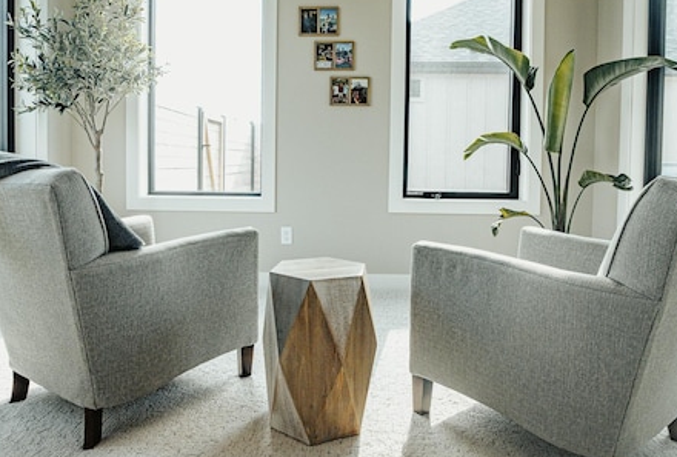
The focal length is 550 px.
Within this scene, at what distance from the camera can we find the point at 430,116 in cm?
372

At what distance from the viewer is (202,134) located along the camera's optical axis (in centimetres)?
384

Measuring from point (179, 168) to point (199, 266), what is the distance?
212 centimetres

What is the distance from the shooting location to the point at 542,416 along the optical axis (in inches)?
59.0

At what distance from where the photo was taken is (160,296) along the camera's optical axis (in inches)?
71.2

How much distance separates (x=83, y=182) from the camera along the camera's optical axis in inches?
65.0

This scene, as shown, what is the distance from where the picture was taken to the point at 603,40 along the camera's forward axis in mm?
3343

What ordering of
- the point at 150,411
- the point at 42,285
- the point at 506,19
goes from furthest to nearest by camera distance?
1. the point at 506,19
2. the point at 150,411
3. the point at 42,285

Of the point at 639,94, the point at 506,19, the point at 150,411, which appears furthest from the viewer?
the point at 506,19

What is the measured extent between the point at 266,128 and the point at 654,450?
273cm

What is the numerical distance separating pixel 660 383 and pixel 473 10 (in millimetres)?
2911

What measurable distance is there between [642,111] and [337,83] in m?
1.83

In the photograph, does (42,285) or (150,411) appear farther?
(150,411)

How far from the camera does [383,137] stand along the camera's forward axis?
3591mm

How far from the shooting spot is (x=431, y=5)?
362 cm

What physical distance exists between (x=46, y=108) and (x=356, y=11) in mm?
1981

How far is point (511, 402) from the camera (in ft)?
5.16

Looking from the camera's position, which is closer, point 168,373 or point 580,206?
point 168,373

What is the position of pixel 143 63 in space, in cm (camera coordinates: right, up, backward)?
(-109, 93, -308)

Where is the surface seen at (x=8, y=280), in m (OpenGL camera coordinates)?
(-1.01, -0.16, -1.75)

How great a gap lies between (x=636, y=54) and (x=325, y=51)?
186cm

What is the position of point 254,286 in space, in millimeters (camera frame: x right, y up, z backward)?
(-322, -222, -2172)

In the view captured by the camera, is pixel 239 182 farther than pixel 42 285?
Yes
